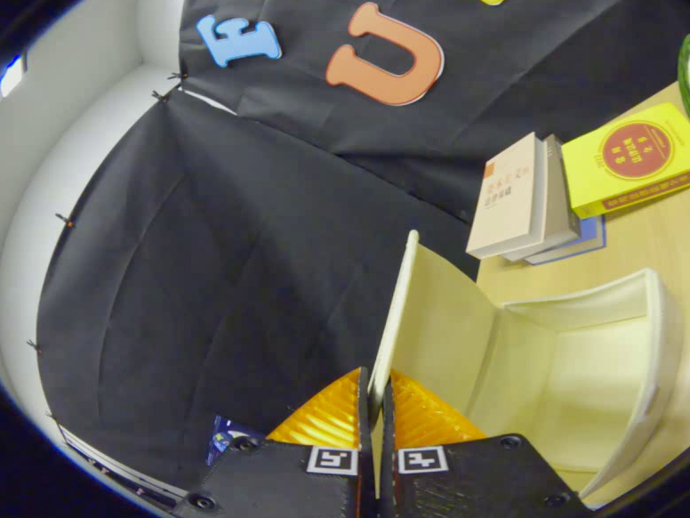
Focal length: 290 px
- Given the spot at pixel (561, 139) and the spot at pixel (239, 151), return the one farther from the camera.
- Between the spot at pixel (561, 139) and the spot at pixel (239, 151), the more distant from the lens is the spot at pixel (239, 151).
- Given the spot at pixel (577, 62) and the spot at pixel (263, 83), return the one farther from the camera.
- Between the spot at pixel (577, 62) and the spot at pixel (263, 83), the more distant from the lens is the spot at pixel (263, 83).
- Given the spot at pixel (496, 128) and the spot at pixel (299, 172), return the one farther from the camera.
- Between the spot at pixel (496, 128) and the spot at pixel (299, 172), the more distant from the lens is the spot at pixel (299, 172).
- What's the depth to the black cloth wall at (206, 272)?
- The depth at the black cloth wall at (206, 272) is 92.4 centimeters.
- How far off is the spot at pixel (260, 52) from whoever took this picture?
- The distance from the camera to the spot at pixel (260, 52) is 70.6 centimeters.
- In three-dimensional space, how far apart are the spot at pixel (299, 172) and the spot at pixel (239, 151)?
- The 3D distance between the spot at pixel (299, 172) and the spot at pixel (239, 151) comes to 27.3 centimeters.
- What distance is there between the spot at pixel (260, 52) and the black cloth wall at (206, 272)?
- Straight-line distance, the spot at pixel (260, 52) to the black cloth wall at (206, 272): 90.7 centimeters.
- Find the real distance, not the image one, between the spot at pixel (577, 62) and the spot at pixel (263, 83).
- The spot at pixel (263, 83) lies at a distance from the spot at pixel (577, 62) of about 101.9 centimeters.
